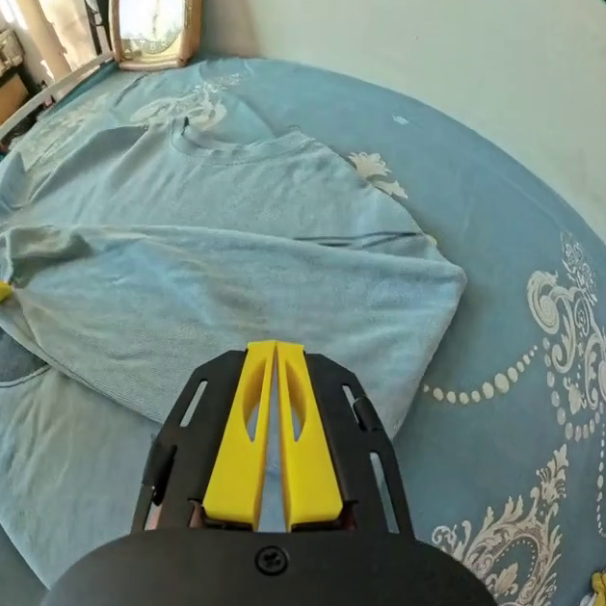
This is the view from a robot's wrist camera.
Which is farther away in this picture, the spot at 303,228 or the spot at 109,526? Answer in JSON. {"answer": "spot at 303,228"}
Estimate the real-world distance between the spot at 378,219 and the spot at 303,228. Use millimeters. Answer in JSON. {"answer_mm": 103}
For this image, determine the depth of the spot at 470,549. Use millimeters. Answer in JSON. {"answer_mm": 195}
how far away is the spot at 96,226 from the camera in this shot
Use millimeters. Answer in JSON. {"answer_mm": 348}
I'm trying to figure out if the spot at 442,509 or the spot at 378,219 is closer to the camera. Which? Answer in JSON. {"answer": "spot at 442,509"}
Quick one: depth of the spot at 408,184? Use millimeters. Answer in JSON. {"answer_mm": 422}
